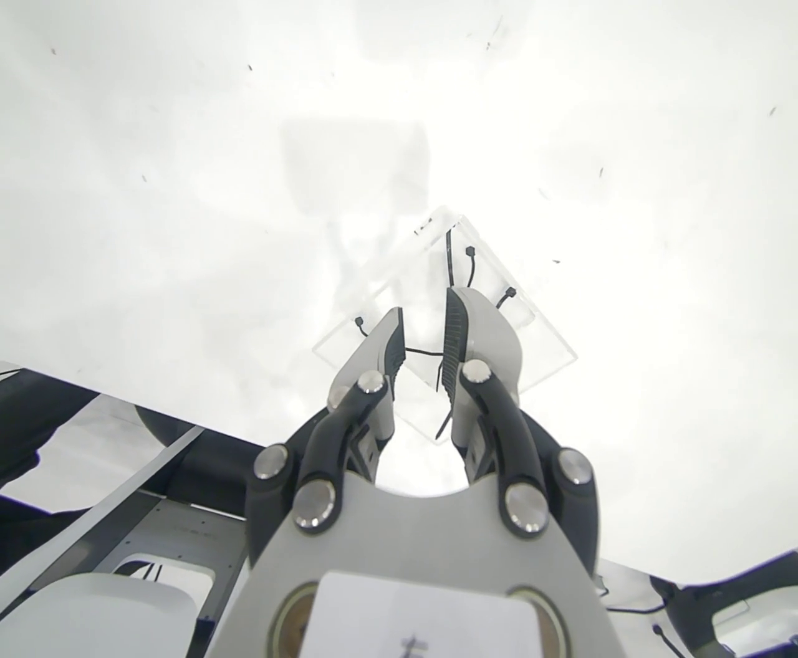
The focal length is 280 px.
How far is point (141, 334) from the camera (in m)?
0.173
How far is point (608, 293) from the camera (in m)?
0.166
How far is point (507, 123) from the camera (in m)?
0.128
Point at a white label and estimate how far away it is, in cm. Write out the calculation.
Position in the image: (361, 615)
Endpoints: (311, 614), (535, 614)
Size in pixels = 535 - 311 = 224 px
Physical size ≈ 3.3 cm
Distance from the camera = focal length * physical size / size in pixels = 280 * 3.3 / 224 = 4.1 cm
